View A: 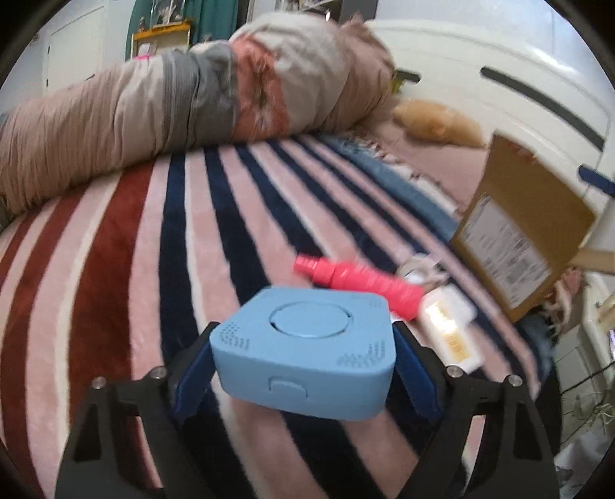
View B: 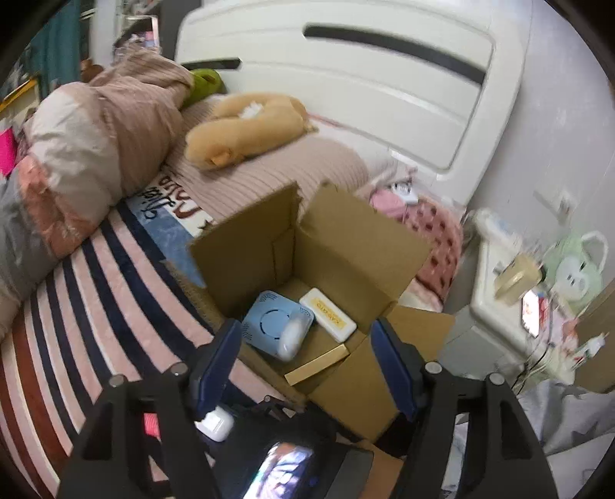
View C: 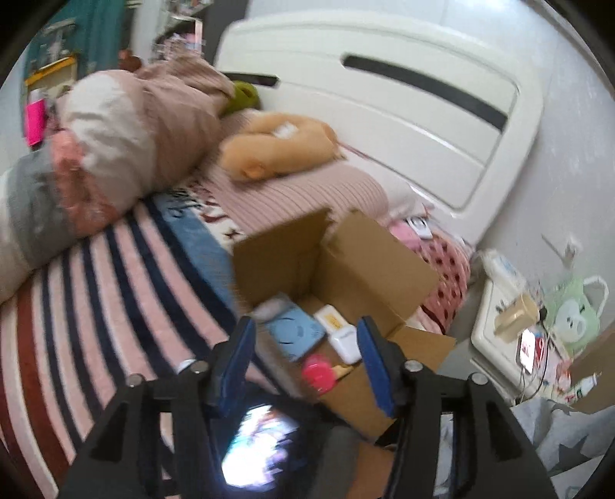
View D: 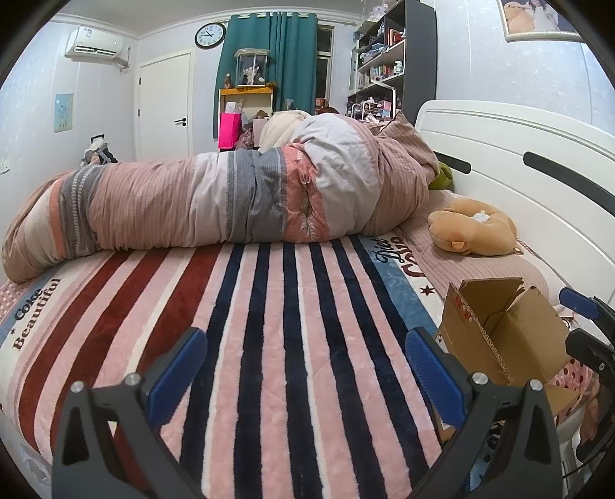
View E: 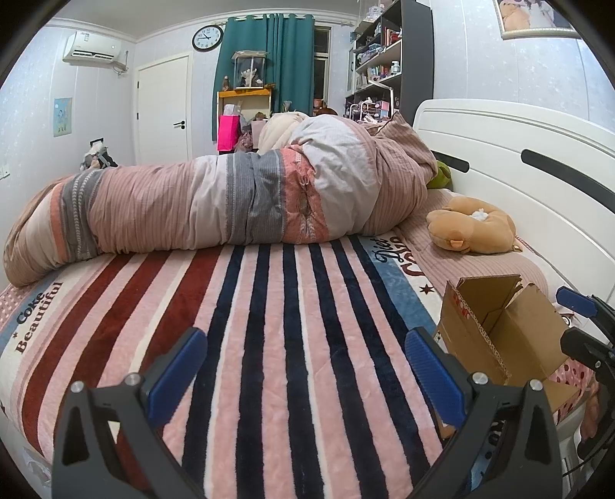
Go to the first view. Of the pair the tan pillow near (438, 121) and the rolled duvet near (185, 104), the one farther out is the tan pillow.
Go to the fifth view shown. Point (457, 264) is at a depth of 48.4 centimetres.
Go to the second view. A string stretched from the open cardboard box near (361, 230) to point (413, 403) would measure 20.8 centimetres.
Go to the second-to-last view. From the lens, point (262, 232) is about 61.5 centimetres away.
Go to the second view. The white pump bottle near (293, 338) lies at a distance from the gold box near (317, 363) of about 4.5 centimetres.
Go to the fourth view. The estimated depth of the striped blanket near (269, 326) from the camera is 40.4 centimetres.
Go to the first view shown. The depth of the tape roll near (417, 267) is 22.1 centimetres.
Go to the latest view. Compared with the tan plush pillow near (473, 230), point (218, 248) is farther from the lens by 15.9 centimetres.
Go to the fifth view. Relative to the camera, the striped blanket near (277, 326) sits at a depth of 41.0 centimetres.
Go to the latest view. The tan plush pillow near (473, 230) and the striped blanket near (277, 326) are 51.0 centimetres apart.
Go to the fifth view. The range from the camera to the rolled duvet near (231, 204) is 55.3 centimetres.
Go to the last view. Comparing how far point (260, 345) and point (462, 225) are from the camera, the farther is point (462, 225).
